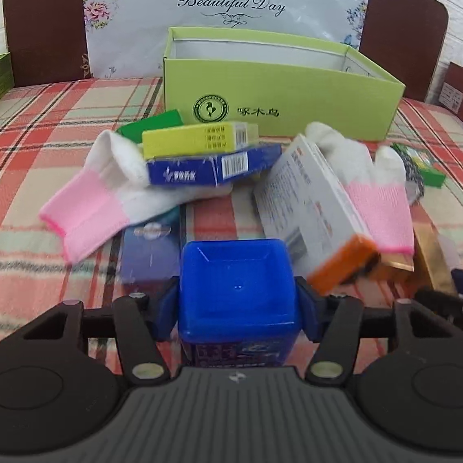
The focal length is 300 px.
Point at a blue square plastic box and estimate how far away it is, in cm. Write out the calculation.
Location: (237, 284)
Endpoints: (178, 303), (298, 302)
Size in the image = √((298 - 178)² + (303 - 302)²) = 120 px
True size ≈ 4.9 cm
Depth = focal length × true size / size in the image = 300 × 4.9 / 120 = 12.2 cm
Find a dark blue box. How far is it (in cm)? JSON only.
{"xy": [213, 170], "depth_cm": 17.6}
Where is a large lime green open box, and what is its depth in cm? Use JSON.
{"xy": [282, 88], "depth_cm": 28.6}
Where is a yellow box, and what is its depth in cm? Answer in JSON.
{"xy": [197, 139], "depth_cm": 18.8}
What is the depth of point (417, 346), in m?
0.06
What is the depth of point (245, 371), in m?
0.06
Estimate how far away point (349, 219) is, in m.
0.15
